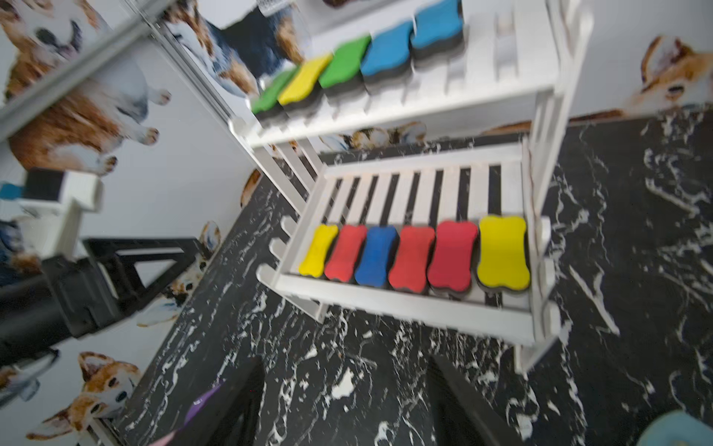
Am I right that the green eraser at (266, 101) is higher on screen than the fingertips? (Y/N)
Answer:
Y.
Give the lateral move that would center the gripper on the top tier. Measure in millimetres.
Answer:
Probably 106 mm right.
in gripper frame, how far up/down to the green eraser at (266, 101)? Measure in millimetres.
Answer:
Go 80 mm up.
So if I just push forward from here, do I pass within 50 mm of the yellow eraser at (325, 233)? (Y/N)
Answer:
N
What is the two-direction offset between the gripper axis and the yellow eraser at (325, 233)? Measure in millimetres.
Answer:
Shift 29 mm left and 65 mm down.
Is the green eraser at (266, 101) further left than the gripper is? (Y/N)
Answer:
Y
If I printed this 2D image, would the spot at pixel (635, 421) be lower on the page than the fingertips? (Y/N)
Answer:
Y.
